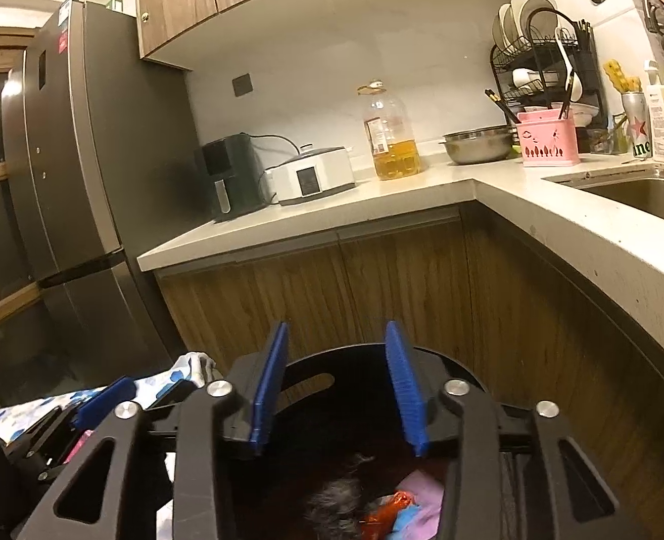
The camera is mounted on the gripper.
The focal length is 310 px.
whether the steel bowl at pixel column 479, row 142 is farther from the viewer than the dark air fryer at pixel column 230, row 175 Nope
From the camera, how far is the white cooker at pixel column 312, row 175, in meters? 0.923
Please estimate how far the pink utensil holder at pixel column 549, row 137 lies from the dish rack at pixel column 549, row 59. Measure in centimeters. 36.7
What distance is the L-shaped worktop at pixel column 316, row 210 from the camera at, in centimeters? 70.8
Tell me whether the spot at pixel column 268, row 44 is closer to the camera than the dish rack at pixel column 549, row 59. Nope
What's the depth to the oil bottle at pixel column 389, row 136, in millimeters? 932
